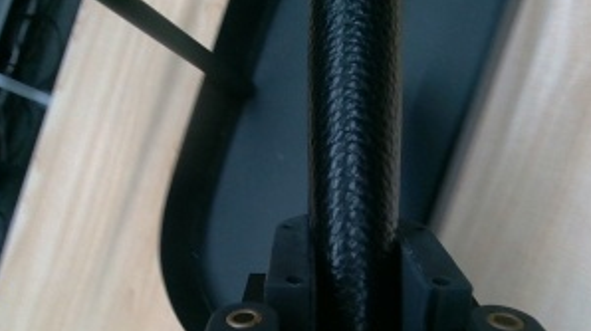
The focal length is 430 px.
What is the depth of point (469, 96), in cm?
20.6
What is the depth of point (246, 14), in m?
0.262
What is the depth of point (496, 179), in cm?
19.8
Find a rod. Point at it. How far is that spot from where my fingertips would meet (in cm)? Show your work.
Where the fingertips would meet: pixel (344, 256), depth ~ 11.4 cm
Rod: pixel (354, 139), depth ~ 9.1 cm
Forward = object depth - fingertip depth = 9.1 - 11.4 = -2.3 cm
Right of the fingertips ~ 0.0 cm
Down from the fingertips ~ -2.6 cm
Straight-line distance = sqrt(forward**2 + right**2 + down**2) = sqrt((-2.3)**2 + 0.0**2 + (-2.6)**2) = 3.5 cm
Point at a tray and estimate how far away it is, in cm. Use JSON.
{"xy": [215, 177], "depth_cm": 27.1}
